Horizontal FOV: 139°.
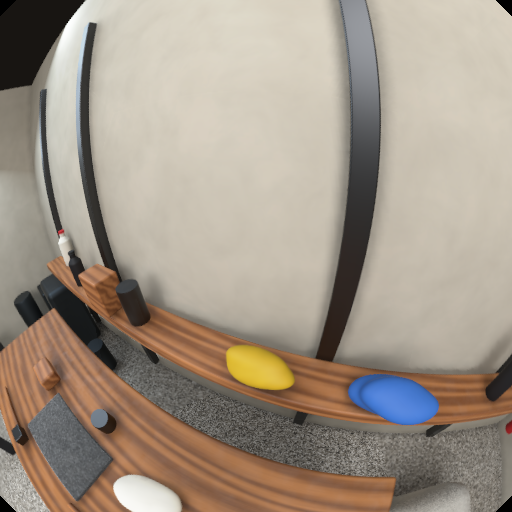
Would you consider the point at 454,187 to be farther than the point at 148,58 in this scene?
No

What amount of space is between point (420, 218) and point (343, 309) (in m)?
0.295

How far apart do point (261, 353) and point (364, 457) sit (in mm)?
1085

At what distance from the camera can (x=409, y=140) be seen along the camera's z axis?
31.2 cm

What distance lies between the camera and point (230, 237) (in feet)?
1.957

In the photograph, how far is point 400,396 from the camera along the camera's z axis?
35.0 centimetres

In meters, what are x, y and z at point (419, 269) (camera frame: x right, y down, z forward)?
(0.409, 0.034, 0.418)

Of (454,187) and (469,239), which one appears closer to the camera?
(454,187)

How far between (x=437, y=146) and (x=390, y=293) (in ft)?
1.258

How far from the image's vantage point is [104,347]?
1206 mm

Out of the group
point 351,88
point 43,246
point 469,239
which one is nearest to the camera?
point 351,88

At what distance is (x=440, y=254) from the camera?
0.378 metres

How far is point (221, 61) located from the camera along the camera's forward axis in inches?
14.51

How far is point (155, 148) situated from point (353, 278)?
678 mm

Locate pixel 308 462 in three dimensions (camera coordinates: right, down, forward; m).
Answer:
(0.290, 1.141, 0.743)

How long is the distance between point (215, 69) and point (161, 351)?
2.911ft

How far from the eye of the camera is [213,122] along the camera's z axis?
18.06 inches

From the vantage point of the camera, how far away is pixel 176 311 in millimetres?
896

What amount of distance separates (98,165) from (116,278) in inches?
20.47

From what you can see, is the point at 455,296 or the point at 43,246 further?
the point at 43,246

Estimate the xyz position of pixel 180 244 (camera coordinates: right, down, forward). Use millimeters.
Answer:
(-258, -39, 690)

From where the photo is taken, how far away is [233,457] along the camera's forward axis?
0.363 m

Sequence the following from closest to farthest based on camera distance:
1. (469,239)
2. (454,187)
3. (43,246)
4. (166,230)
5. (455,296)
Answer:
(454,187) < (469,239) < (455,296) < (166,230) < (43,246)
